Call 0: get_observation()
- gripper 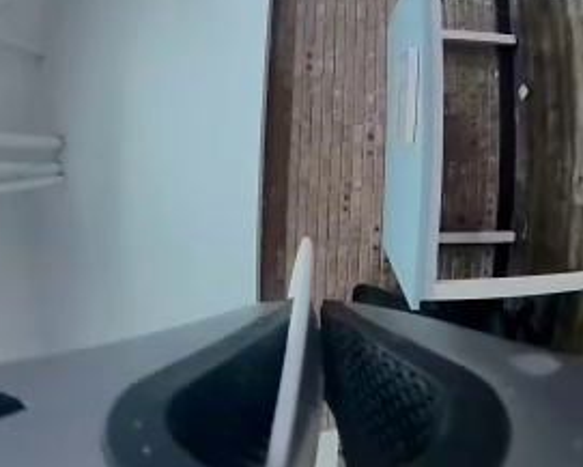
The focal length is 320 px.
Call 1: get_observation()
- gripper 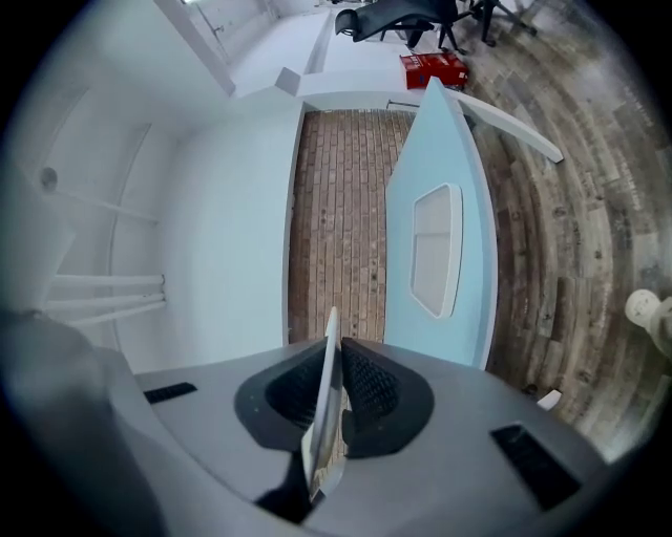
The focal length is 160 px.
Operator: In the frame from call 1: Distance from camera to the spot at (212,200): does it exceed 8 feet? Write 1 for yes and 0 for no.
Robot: 0
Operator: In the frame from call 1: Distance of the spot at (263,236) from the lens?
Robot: Roughly 3.4 feet from the viewpoint.
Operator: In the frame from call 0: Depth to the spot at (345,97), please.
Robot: 5.6 feet or so.
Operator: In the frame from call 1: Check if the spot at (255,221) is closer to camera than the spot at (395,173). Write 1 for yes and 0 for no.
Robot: 0
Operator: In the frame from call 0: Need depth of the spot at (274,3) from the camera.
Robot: It's roughly 5.4 feet from the lens.
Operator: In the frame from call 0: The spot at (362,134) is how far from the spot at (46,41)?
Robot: Roughly 7.7 feet in a straight line.
